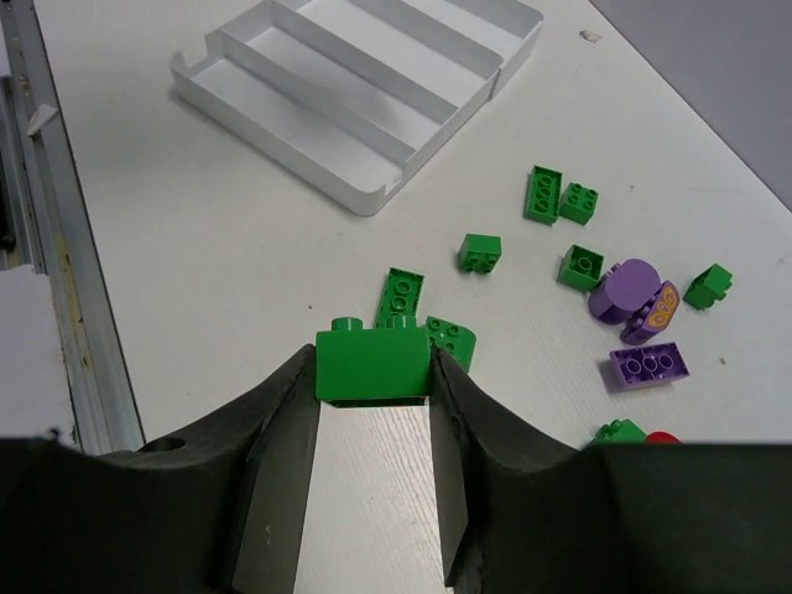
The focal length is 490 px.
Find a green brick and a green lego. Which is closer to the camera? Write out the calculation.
Green brick: pixel (452, 337), depth ≈ 40.1 cm
Green lego: pixel (582, 265), depth ≈ 46.0 cm
Comparison: 40.1 < 46.0
Closer: green brick
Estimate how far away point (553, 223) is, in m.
0.496
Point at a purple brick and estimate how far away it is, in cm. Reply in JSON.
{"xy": [645, 365], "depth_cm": 42.1}
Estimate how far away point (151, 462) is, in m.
0.062
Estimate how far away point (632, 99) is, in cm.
60.7
